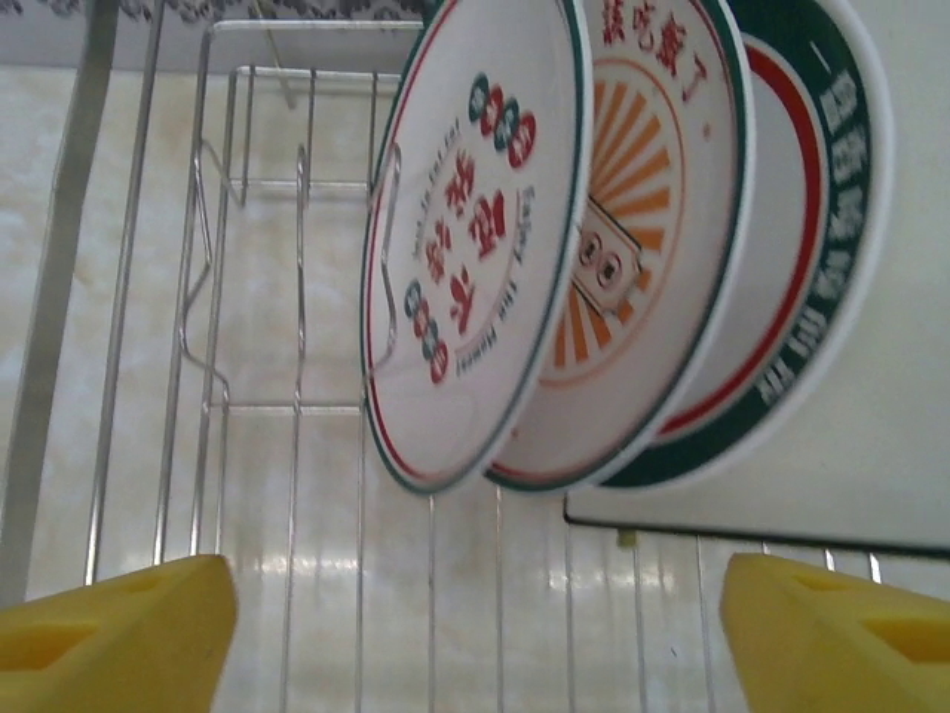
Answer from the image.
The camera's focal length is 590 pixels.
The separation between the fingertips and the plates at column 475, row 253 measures 0.125 m.
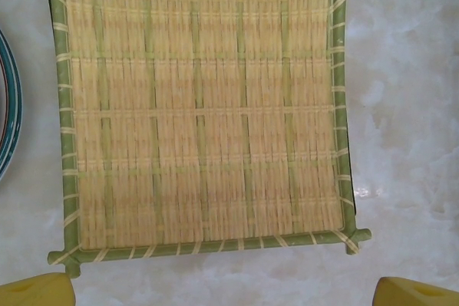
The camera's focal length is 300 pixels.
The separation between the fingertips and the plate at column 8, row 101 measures 0.198 m.
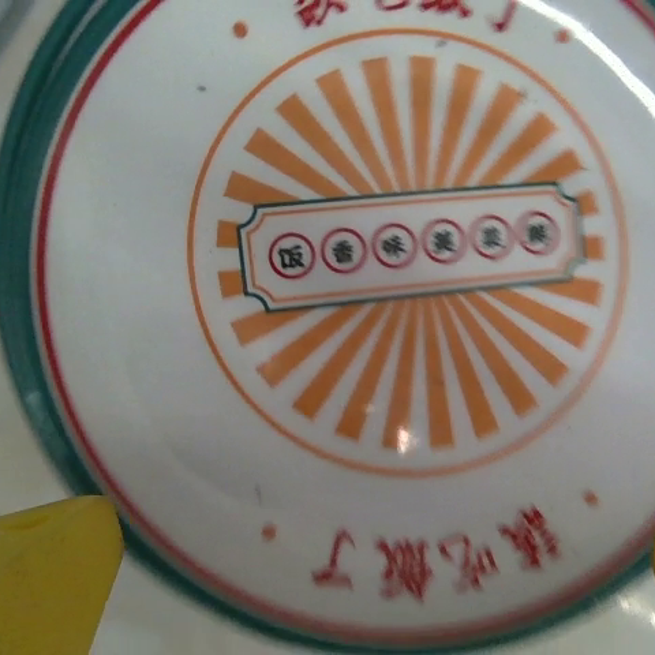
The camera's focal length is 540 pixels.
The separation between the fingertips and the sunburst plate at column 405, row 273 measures 0.065 m.
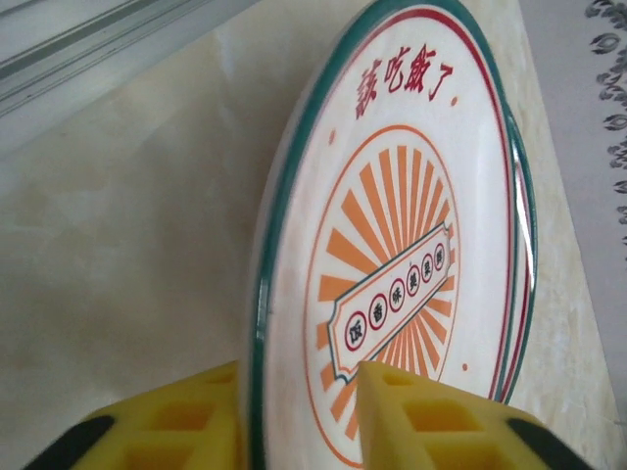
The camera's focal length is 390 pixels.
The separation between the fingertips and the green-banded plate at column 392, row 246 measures 0.051 m.
